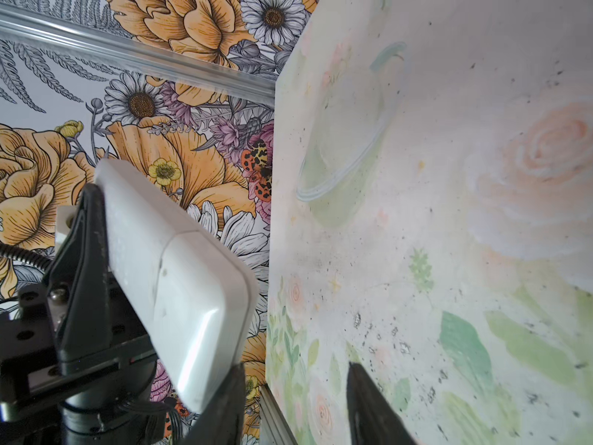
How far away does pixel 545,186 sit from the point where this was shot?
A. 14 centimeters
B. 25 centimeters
A. 14 centimeters
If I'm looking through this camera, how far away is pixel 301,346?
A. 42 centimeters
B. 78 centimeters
A. 42 centimeters
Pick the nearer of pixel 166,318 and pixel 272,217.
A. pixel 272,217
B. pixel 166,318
B. pixel 166,318
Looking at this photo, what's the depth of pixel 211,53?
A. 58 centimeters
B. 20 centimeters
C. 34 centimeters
A. 58 centimeters
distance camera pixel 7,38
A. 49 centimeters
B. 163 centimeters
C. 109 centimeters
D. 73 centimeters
A. 49 centimeters
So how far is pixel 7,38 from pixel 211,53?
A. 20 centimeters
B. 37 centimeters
B. 37 centimeters
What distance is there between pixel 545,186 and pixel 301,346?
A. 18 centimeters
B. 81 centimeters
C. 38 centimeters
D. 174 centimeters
C. 38 centimeters
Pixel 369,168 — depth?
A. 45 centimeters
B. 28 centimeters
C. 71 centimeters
B. 28 centimeters
